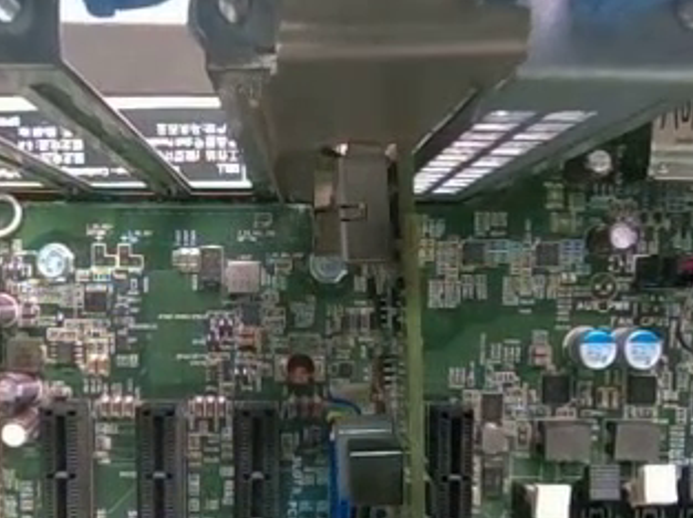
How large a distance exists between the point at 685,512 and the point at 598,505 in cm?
1.9

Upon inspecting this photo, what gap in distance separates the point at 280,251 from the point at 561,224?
0.197 feet

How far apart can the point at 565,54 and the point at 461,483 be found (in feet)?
0.386

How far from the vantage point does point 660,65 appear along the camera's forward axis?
0.268 feet

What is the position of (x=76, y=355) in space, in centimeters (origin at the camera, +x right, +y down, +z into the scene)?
(-5.8, 2.0, 18.3)

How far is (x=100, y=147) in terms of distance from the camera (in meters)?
0.127

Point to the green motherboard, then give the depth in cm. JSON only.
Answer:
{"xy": [184, 306], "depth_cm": 18.5}

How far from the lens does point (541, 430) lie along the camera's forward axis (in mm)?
187

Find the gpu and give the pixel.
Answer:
(412, 410)

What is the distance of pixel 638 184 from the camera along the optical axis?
0.627 feet

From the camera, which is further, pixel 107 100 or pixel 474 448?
pixel 474 448

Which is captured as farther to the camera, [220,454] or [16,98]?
[220,454]

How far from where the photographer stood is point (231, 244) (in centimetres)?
18.7

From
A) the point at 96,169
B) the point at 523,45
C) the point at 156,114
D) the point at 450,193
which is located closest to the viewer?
the point at 523,45

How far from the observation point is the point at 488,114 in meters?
0.096

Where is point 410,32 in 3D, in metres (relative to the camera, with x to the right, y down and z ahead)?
(0.006, -0.020, 0.081)

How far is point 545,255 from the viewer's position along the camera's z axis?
0.190 metres

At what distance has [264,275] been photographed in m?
0.187

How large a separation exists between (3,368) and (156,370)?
3.3 cm
